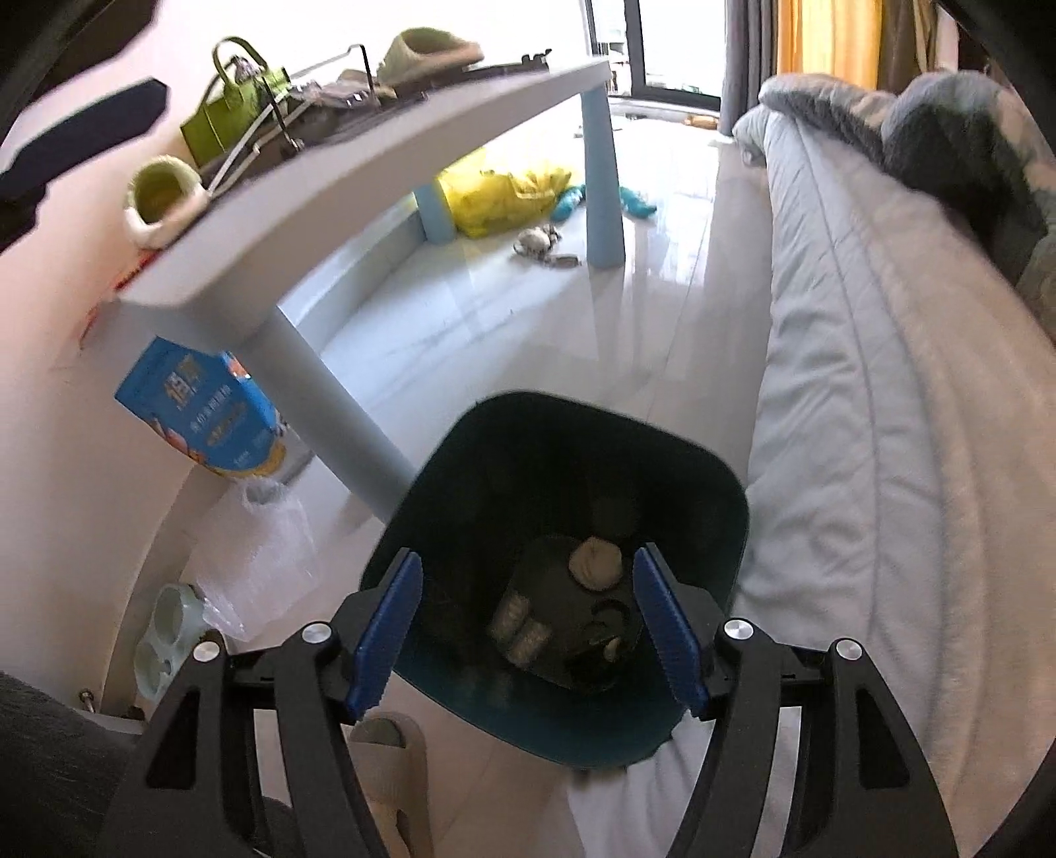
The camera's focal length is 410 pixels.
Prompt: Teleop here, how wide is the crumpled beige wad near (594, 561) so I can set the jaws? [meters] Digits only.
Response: 0.065

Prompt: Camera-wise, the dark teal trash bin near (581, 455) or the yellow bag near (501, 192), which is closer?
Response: dark teal trash bin

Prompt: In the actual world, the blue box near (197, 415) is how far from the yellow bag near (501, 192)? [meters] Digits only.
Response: 0.817

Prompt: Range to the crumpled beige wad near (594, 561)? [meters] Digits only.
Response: 0.469

